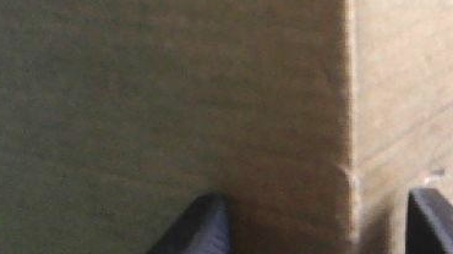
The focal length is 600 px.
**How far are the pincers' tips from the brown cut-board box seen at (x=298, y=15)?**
4.7 cm.

